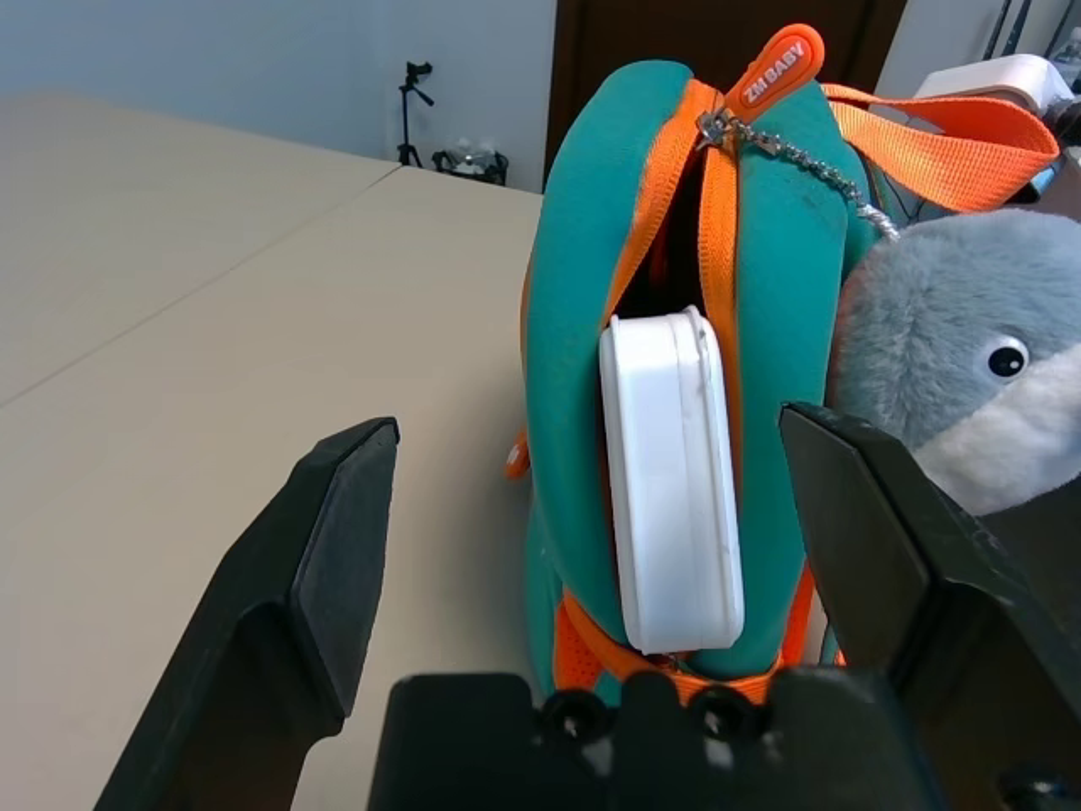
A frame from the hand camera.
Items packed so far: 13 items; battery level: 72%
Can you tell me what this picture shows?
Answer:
A black two-fingered gripper is reaching toward a teal and orange bag with a white plastic case sticking out of its opening, beside a grey plush toy and a pale tabletop.
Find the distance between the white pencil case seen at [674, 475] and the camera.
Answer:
Roughly 15.7 cm.
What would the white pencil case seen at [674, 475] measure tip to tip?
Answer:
Roughly 8.3 cm.
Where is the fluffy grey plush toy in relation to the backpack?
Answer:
The plush toy is right next to the backpack, on its right side.
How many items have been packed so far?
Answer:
13 items
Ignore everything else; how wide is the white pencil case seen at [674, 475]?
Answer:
Roughly 2.8 cm.
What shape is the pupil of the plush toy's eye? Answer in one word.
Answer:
Round
